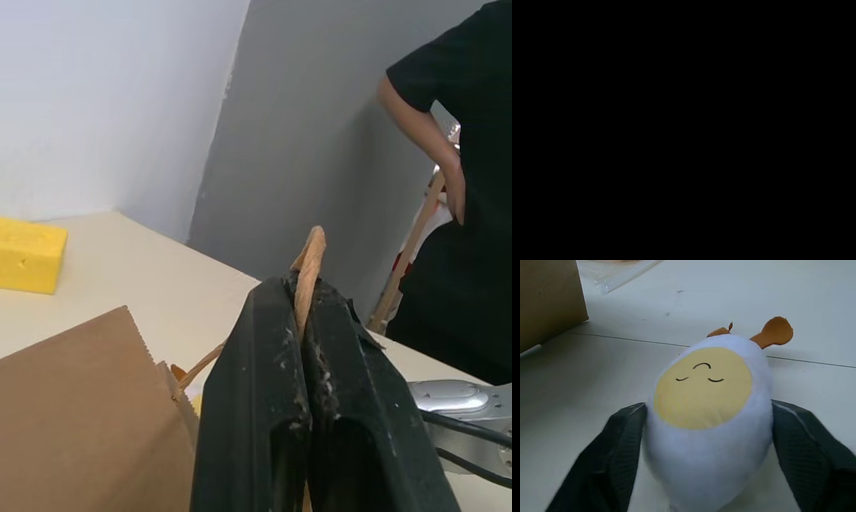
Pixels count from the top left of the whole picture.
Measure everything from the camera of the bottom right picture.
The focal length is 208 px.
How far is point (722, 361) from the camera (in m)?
0.100
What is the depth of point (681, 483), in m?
0.079
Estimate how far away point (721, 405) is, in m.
0.081
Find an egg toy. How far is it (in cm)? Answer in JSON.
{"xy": [709, 412], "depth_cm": 8.0}
